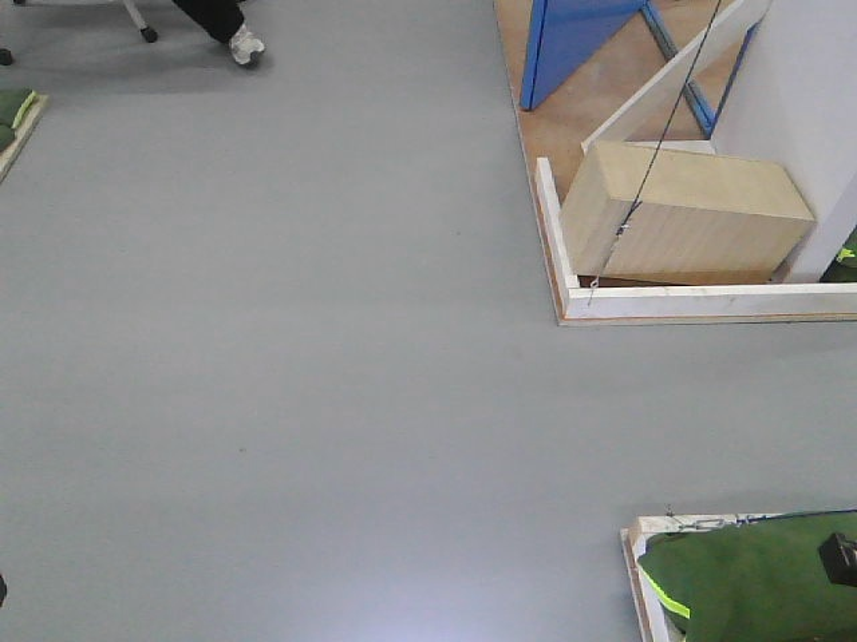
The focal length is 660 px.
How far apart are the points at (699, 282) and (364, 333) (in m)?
0.838
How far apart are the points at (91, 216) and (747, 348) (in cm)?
184.5
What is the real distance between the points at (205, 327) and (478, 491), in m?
0.801
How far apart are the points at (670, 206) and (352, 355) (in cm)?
80.9
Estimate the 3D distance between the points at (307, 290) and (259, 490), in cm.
55.4
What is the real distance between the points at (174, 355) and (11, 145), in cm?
106.4
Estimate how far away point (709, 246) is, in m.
1.567
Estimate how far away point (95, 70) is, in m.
2.462
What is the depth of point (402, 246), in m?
1.829
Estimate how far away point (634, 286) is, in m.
1.617
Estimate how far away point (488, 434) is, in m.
1.442
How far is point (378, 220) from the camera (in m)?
1.895
